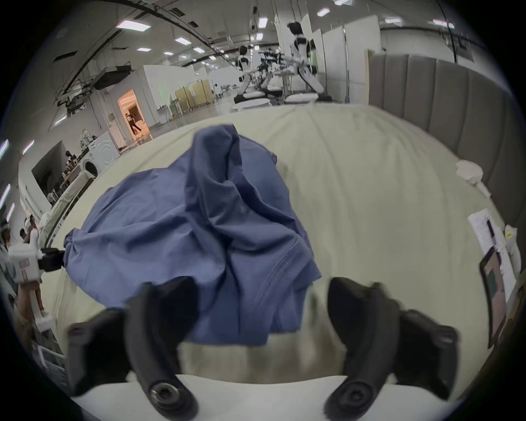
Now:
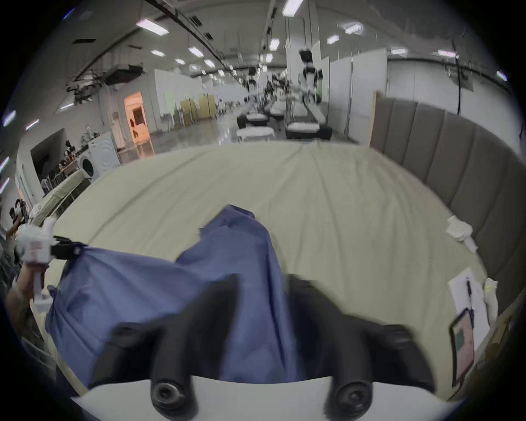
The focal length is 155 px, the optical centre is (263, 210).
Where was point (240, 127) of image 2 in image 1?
[236, 103]
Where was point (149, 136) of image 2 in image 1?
[148, 130]
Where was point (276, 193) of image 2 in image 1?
[268, 138]
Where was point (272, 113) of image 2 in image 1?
[270, 89]
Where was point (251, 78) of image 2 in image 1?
[242, 57]
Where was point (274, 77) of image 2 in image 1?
[266, 53]
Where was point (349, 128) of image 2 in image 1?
[349, 97]
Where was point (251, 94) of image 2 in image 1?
[245, 73]
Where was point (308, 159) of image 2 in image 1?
[302, 114]
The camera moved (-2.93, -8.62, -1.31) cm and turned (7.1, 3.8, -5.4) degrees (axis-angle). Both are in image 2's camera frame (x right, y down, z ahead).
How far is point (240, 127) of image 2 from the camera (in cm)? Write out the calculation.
Same point in image 1: (236, 103)
Lens distortion: too large to triangulate
Estimated depth ≈ 325.7 cm
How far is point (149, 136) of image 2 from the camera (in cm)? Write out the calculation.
Same point in image 1: (148, 130)
Lens distortion: too large to triangulate
Estimated depth ≈ 520.0 cm
